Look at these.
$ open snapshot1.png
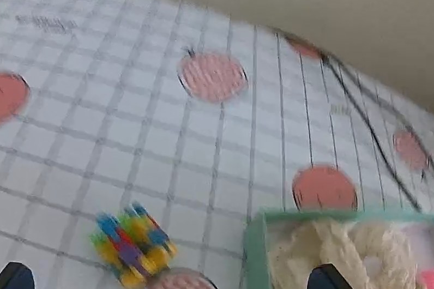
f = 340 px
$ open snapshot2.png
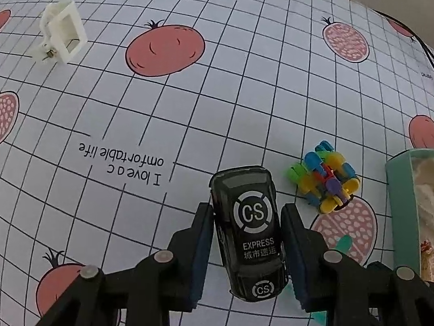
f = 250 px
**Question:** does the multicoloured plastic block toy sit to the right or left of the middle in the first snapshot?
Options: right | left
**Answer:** left

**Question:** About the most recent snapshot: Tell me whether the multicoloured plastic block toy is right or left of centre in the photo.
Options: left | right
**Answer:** right

